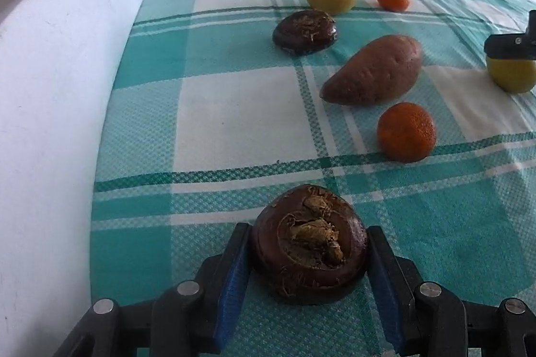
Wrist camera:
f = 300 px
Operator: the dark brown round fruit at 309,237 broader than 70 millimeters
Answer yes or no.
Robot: No
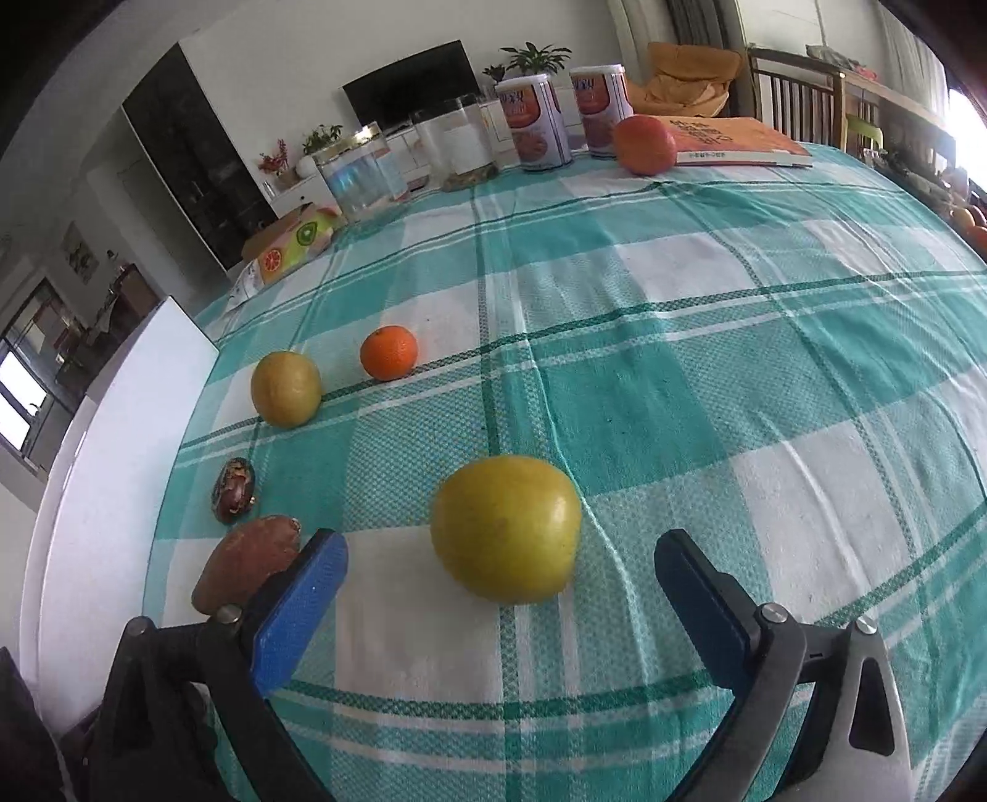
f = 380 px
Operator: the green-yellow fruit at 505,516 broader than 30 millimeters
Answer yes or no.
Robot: Yes
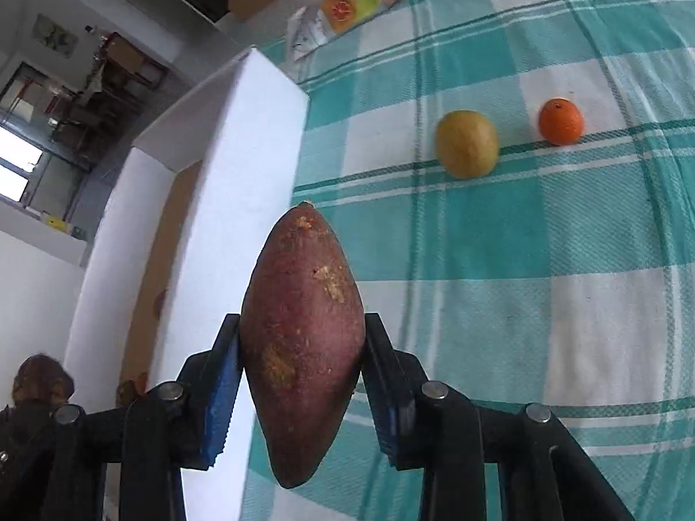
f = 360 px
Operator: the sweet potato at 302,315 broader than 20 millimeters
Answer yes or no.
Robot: Yes
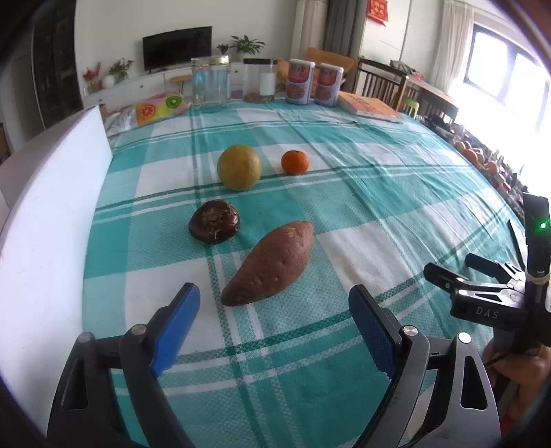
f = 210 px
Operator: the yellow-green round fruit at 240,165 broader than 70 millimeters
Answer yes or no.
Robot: No
